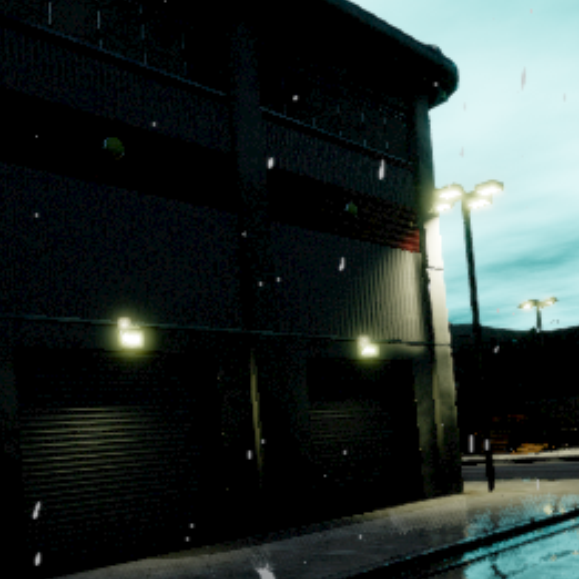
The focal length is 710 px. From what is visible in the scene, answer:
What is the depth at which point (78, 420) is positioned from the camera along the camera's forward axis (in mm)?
14126

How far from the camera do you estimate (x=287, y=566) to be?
11.7 meters

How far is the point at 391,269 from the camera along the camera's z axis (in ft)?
73.9

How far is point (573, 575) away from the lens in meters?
10.6

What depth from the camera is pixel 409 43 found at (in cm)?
2306

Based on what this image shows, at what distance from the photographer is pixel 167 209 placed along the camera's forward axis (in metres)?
16.6

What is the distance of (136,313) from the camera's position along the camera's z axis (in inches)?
604

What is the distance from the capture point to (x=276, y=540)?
15077mm

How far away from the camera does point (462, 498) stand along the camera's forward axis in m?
21.2
